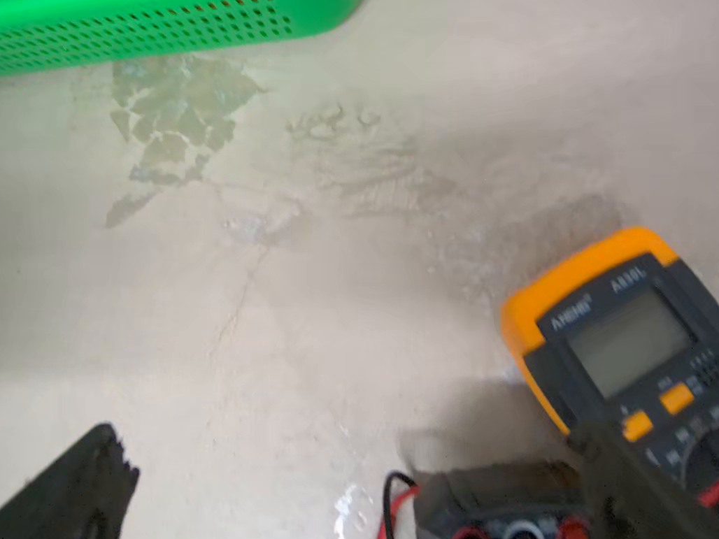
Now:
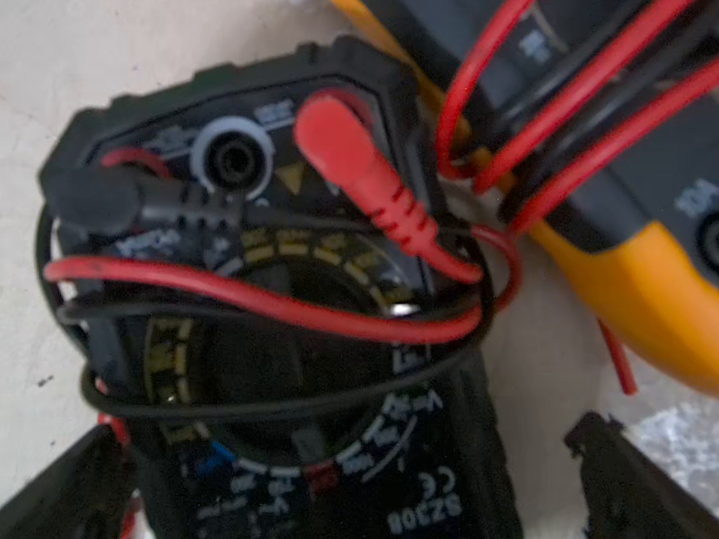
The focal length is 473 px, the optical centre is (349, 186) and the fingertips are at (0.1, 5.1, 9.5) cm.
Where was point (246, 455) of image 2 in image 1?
out of view
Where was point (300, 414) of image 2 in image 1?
out of view
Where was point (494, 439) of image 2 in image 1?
out of view
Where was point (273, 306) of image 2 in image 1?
out of view
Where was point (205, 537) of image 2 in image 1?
out of view
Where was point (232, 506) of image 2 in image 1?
out of view
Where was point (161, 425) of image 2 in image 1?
out of view
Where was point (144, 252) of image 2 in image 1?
out of view
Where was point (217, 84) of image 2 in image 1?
[518, 500]
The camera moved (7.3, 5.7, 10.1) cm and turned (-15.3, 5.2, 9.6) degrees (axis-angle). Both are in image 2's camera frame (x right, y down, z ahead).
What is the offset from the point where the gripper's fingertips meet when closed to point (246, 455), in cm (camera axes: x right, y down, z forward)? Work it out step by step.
Same point in image 1: out of view, so can't triangulate
Depth ≈ 8.3 cm
Right of the camera ≈ -1.8 cm
Down from the camera ≈ 4.4 cm
Offset = (right, down, depth) − fingertips = (-1.8, 4.4, 8.3) − (0.1, 5.1, 9.5) = (-1.9, -0.7, -1.2) cm
Between the fingers? maybe
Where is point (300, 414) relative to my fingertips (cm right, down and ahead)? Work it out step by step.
Same point in image 1: out of view, so can't triangulate
Depth ≈ 8.0 cm
Right of the camera ≈ -0.8 cm
Down from the camera ≈ 3.6 cm
Offset = (right, down, depth) − fingertips = (-0.8, 3.6, 8.0) − (0.1, 5.1, 9.5) = (-0.9, -1.5, -1.5) cm
Between the fingers? no
